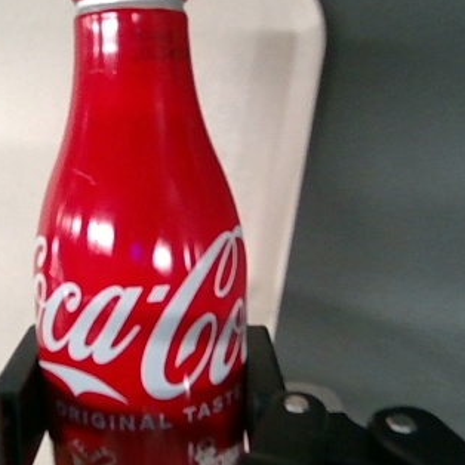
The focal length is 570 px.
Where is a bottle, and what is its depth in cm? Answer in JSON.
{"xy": [138, 245], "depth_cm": 11.2}
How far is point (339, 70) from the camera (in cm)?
21.8
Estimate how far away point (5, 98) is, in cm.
23.4
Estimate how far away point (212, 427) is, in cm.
12.1
